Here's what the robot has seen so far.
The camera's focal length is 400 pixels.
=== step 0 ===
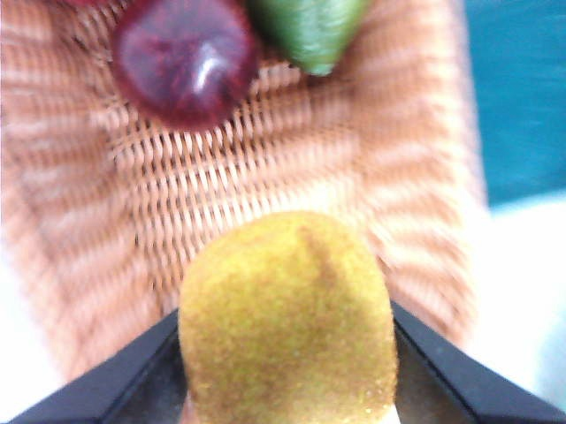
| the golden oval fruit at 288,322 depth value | 0.083 m. |
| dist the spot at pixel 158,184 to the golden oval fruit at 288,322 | 0.164 m. |
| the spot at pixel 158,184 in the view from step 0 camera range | 0.224 m. |
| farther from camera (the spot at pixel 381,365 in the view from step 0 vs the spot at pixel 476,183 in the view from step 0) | The spot at pixel 476,183 in the view from step 0. |
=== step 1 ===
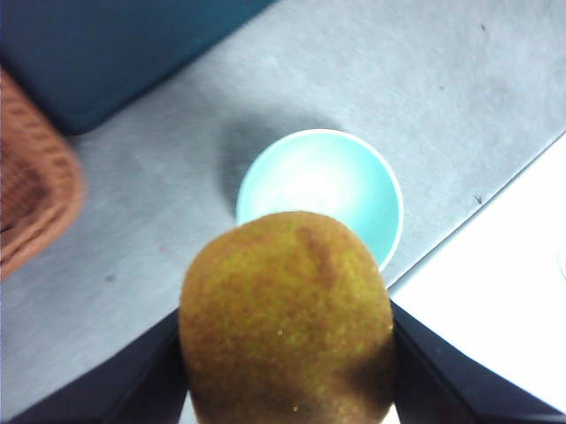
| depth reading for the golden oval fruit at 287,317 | 0.082 m. |
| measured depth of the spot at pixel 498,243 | 0.369 m. |
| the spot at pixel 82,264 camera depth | 0.307 m. |
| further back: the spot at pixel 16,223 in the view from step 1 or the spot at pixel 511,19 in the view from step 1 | The spot at pixel 511,19 in the view from step 1. |
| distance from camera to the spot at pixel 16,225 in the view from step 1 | 0.288 m. |
